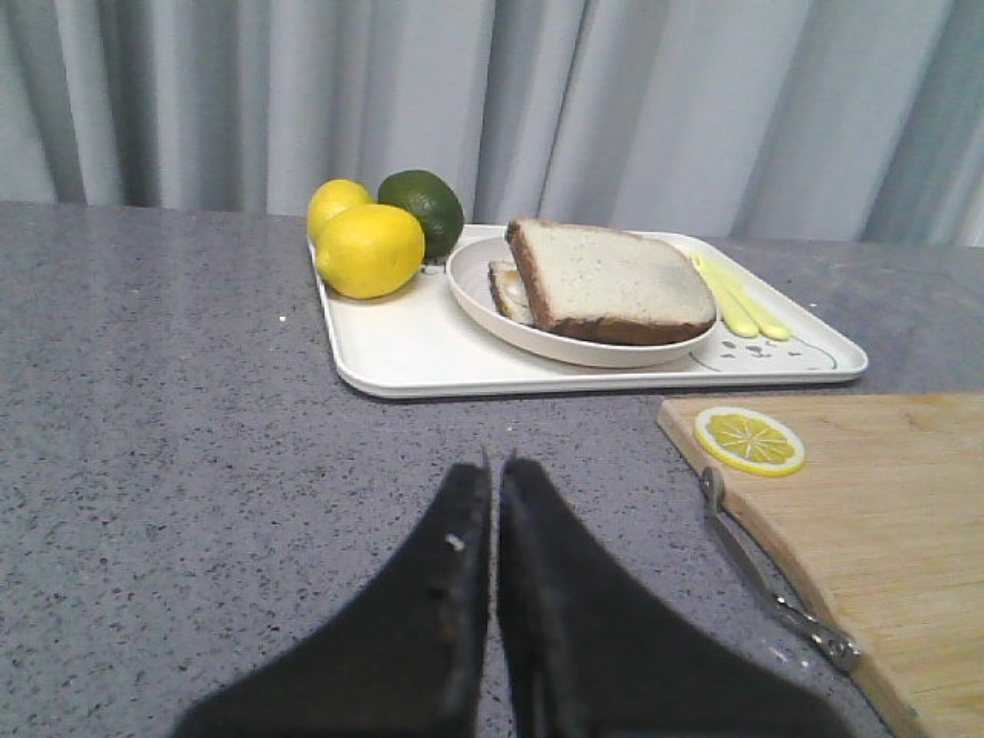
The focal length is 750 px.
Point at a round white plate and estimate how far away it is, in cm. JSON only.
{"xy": [469, 260], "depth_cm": 58.1}
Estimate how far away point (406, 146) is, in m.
0.656
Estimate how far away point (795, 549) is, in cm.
33.3
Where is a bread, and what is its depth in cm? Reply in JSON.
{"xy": [603, 285], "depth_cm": 48.5}
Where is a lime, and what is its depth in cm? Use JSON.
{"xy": [415, 191], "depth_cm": 56.3}
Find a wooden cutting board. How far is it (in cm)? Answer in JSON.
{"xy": [872, 529], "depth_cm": 35.4}
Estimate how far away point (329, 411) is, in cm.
40.3
